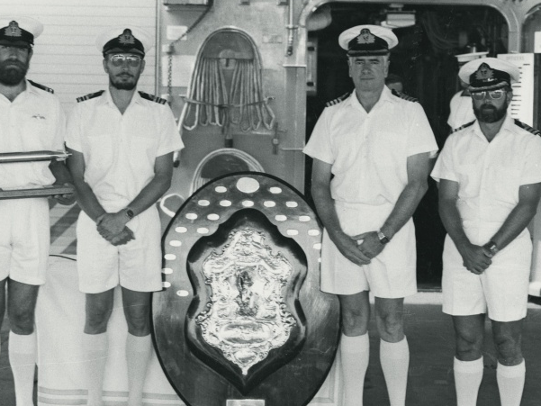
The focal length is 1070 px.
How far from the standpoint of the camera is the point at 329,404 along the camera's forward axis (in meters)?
4.39

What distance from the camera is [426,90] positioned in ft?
28.8

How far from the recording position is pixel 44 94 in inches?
167

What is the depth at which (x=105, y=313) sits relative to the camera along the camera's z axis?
14.2 feet

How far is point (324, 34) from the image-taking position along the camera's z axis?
29.1ft

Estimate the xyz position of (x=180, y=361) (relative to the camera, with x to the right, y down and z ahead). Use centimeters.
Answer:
(-36, 63, 425)

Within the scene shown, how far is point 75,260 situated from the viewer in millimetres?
4482

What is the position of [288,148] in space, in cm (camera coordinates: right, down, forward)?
(13, -39, 764)

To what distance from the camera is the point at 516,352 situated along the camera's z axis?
410 cm

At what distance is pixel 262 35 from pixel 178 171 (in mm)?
1138

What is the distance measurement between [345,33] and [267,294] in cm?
109

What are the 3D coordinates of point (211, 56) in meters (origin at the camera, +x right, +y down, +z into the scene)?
(-0.42, -1.03, 7.55)

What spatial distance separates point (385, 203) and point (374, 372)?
1485 mm

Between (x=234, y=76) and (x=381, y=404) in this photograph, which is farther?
(x=234, y=76)

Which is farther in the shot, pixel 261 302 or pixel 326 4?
pixel 326 4

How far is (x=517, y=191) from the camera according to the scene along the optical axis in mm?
4048

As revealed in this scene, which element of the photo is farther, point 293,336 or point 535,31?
point 535,31

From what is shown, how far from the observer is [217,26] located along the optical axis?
24.8 feet

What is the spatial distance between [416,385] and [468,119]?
1429 millimetres

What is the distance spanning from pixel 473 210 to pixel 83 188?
5.01 feet

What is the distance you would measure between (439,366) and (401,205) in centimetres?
167
